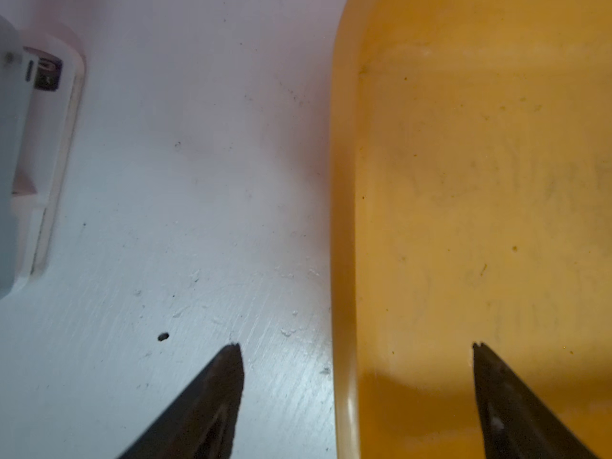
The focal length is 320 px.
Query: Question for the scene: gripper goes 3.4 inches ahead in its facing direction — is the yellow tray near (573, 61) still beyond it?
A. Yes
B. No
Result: A. Yes
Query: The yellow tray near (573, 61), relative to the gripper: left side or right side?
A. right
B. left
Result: A. right
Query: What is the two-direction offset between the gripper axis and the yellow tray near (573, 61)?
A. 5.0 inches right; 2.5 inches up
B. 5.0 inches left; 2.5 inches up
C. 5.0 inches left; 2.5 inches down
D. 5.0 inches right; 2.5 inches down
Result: A. 5.0 inches right; 2.5 inches up
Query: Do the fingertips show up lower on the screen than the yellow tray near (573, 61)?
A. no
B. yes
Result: B. yes
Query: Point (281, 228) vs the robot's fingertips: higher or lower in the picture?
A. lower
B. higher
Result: B. higher
